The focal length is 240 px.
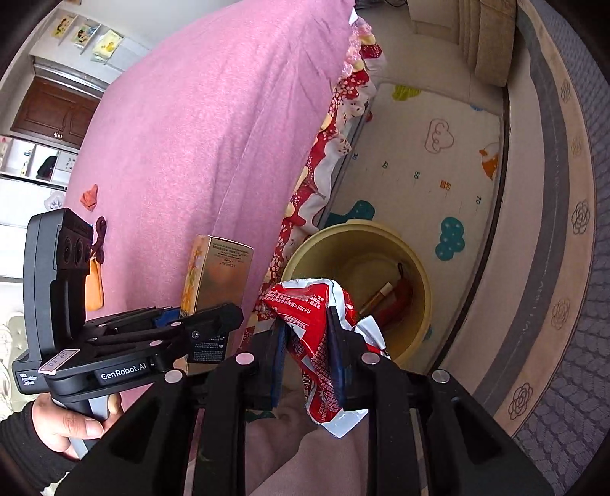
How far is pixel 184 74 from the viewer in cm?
26.8

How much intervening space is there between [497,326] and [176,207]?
552mm

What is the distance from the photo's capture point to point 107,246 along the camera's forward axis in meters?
0.351

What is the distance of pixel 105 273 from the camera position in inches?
13.79

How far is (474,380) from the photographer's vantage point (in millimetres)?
289

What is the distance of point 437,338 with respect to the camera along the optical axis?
1.779ft

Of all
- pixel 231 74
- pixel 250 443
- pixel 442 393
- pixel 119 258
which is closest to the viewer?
pixel 442 393

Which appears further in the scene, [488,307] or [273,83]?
[488,307]

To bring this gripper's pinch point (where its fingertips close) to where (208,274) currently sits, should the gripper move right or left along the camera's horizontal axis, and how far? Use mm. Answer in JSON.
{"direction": "left", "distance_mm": 68}

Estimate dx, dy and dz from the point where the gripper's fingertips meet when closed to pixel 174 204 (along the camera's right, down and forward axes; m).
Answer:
(-0.167, -0.104, 0.132)

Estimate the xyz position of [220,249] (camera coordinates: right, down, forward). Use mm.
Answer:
(-59, -5, 160)

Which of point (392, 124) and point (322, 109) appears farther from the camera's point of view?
point (392, 124)

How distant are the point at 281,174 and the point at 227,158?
0.109 m

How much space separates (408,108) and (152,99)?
73.6cm

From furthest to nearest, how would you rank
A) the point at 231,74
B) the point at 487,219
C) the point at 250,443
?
the point at 487,219
the point at 250,443
the point at 231,74

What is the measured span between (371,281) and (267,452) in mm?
529

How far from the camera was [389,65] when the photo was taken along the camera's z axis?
0.634 m

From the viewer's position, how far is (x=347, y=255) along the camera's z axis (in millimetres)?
597

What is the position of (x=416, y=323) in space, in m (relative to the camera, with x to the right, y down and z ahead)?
(0.212, 0.126, 0.393)

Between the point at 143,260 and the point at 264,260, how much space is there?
201 millimetres

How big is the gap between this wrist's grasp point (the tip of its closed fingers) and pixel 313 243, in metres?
0.308

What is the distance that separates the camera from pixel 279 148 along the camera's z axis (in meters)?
0.336

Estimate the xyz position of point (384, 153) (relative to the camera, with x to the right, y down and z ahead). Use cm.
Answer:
(24.5, -31.6, 63.8)

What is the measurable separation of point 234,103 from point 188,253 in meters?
0.204

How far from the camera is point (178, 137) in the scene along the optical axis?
253mm

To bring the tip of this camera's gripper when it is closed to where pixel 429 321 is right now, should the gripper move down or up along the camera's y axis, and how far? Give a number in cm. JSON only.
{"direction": "down", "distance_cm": 6.8}
